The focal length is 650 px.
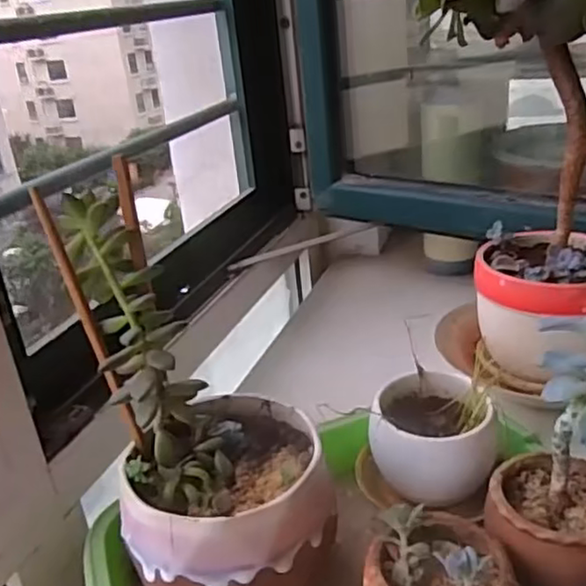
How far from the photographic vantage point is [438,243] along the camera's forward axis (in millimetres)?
860

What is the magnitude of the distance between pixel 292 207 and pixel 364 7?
0.897 ft

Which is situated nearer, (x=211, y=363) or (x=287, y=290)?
(x=211, y=363)

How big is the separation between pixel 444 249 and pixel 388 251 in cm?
13.5

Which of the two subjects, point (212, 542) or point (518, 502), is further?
point (518, 502)

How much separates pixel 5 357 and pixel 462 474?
1.034 ft

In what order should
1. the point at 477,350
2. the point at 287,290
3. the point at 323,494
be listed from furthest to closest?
the point at 287,290, the point at 477,350, the point at 323,494

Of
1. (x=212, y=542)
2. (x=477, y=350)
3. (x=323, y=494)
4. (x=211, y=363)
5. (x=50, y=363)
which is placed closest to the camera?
(x=212, y=542)

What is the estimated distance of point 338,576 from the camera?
1.340 feet

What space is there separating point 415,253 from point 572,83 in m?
0.461

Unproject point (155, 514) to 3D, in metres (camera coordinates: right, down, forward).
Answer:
(-0.075, 0.121, 0.357)

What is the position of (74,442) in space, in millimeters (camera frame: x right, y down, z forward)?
(-160, 109, 476)

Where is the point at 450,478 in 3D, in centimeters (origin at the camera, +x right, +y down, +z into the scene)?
(10.9, 12.8, 45.0)

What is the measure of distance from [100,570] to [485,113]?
0.771 m

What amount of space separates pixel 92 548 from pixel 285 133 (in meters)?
0.610

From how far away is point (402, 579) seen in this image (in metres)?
0.361

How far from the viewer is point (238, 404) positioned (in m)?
0.455

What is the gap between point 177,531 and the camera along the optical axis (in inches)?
13.76

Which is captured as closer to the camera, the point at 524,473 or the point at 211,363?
the point at 524,473

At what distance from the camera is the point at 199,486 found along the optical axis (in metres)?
0.398

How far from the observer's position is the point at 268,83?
33.51 inches

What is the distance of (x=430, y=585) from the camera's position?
36.6 centimetres

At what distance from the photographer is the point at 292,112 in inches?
34.67
